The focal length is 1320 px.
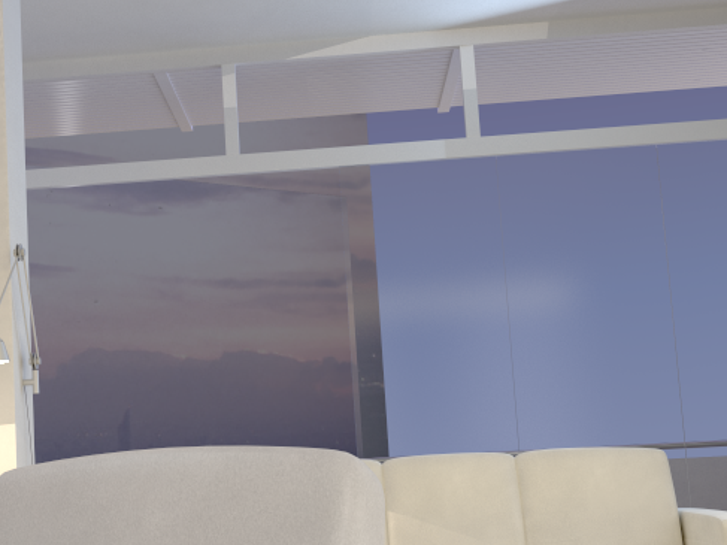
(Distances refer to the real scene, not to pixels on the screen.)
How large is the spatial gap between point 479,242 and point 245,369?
637 centimetres

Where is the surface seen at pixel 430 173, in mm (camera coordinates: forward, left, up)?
(8569, -420, 627)

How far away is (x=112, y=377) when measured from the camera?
43.7 ft

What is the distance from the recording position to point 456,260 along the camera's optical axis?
8.49m

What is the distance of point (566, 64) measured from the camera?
9370mm

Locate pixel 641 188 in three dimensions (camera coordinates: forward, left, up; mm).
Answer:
(8563, -1723, 521)

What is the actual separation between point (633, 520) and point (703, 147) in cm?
358

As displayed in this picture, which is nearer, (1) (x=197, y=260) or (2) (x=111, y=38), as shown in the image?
(2) (x=111, y=38)

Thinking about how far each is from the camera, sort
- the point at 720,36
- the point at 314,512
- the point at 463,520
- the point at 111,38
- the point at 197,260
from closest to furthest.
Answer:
the point at 314,512 → the point at 463,520 → the point at 111,38 → the point at 720,36 → the point at 197,260

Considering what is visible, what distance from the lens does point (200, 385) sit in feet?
45.9

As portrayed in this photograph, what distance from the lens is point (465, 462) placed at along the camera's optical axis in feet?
19.1

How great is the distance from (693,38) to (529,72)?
1.11m

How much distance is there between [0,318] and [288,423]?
9062 millimetres

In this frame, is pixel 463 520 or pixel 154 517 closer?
pixel 154 517

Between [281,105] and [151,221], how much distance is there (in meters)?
4.49

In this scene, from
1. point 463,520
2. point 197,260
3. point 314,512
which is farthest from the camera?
point 197,260

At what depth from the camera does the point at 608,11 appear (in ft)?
28.2

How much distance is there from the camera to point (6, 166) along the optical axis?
232 inches

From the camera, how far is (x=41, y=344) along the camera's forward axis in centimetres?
1283

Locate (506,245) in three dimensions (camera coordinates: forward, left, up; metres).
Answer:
(8.51, -0.89, 0.17)

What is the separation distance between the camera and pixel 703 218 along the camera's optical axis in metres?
8.54

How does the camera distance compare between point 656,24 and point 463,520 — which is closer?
point 463,520

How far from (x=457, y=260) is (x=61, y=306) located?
583cm
